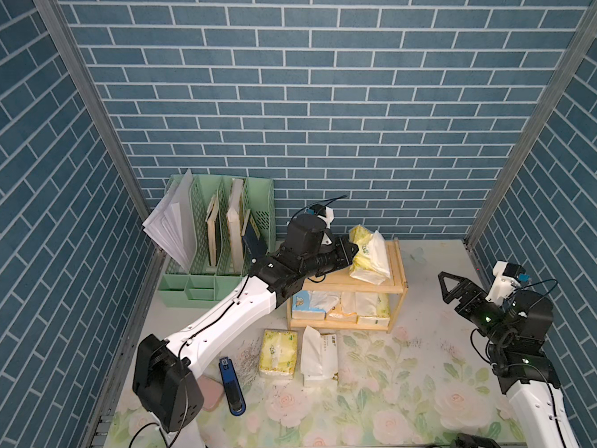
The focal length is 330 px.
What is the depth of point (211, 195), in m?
1.072
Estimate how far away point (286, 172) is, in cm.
105.2
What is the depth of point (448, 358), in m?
0.949
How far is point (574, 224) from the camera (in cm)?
80.2
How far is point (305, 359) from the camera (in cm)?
86.3
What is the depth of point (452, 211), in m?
1.178
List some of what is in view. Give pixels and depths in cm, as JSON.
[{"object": "yellow floral tissue pack", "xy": [279, 353], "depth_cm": 90.9}, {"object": "blue stapler", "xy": [238, 407], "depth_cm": 83.9}, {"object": "thin beige book", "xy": [212, 214], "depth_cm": 100.9}, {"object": "white paper stack", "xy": [172, 226], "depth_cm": 92.7}, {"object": "orange beige tissue pack", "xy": [337, 312], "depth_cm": 95.8}, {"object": "white yellow book", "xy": [234, 215], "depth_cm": 92.8}]
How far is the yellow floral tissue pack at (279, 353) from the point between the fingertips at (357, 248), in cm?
37.1
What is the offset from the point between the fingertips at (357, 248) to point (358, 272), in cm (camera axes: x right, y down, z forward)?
-0.2, 5.6, -2.1
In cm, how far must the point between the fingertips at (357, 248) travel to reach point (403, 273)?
17.3
